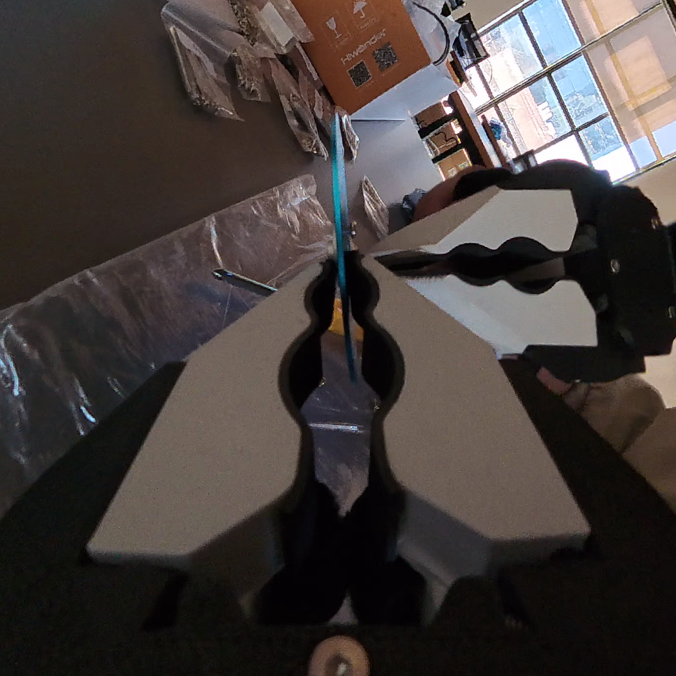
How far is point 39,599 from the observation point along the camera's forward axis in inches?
2.43

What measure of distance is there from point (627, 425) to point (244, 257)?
11.92 inches

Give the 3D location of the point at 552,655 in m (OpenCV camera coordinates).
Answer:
(0.021, 0.031, 0.052)

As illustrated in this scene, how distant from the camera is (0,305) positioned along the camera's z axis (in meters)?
0.126

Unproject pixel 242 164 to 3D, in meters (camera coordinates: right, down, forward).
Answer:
(-0.048, -0.089, 0.256)

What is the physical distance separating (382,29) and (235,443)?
1.373 feet

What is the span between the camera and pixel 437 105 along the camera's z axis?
3986mm

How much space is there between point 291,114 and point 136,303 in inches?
8.46

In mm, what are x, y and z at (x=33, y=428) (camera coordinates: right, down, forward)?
(-69, 20, 122)

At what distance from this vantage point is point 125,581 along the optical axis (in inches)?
2.50

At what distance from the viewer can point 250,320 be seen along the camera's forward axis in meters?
0.107

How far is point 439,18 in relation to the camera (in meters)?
0.537

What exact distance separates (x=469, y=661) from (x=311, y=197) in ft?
0.947

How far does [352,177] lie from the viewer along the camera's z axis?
404 mm

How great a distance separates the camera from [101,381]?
14.1 cm

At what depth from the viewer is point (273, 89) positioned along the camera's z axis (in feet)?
1.083
